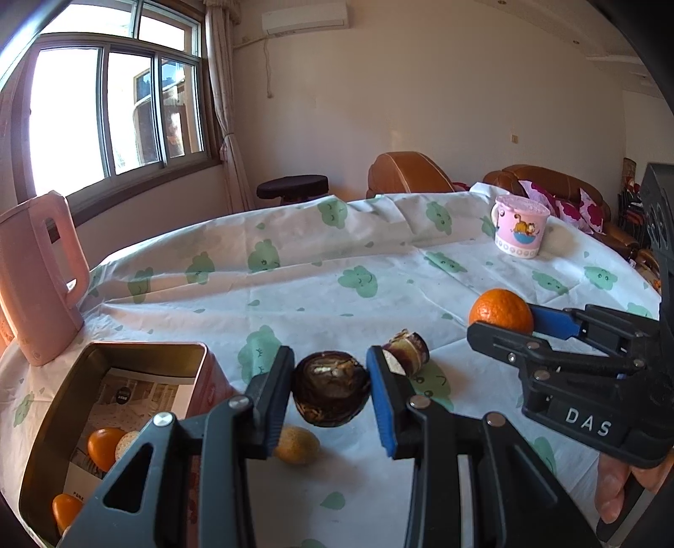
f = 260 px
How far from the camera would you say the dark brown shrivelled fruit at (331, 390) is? The dark brown shrivelled fruit at (331, 390) sits about 102 mm away.
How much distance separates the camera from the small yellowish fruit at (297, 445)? It's 125 mm away.
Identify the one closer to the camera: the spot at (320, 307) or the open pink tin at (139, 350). The open pink tin at (139, 350) is nearer the lens.
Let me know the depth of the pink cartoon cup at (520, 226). It's 310 mm away.
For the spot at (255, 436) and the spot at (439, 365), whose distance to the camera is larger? The more distant is the spot at (439, 365).
